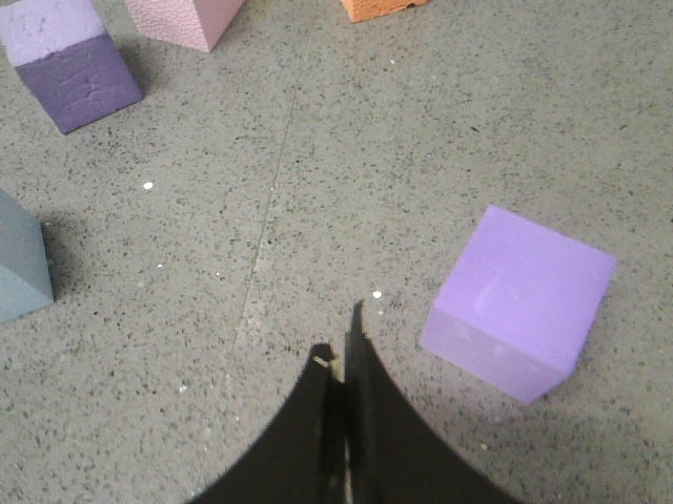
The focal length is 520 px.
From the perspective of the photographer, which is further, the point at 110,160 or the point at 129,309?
the point at 110,160

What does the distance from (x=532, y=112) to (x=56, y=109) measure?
30.9cm

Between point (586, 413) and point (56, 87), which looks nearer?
point (586, 413)

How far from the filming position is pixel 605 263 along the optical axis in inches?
8.89

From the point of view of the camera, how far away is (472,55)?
371 mm

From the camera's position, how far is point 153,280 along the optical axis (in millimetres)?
298

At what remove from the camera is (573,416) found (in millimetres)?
253

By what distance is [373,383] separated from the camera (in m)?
0.092

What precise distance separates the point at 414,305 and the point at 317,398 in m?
0.202

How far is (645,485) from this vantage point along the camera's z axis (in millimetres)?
237

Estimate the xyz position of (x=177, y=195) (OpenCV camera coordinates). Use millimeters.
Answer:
(-98, -28, 326)

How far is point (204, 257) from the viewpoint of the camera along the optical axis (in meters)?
0.304

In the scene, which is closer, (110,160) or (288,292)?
(288,292)

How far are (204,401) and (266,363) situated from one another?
1.41 inches

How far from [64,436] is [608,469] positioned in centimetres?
26.1

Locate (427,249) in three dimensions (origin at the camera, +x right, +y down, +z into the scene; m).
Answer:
(0.055, 0.005, 0.299)

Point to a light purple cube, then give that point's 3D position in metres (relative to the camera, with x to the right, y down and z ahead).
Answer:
(517, 300), at (0.078, 0.026, 0.219)

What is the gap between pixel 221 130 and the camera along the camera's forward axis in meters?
0.349
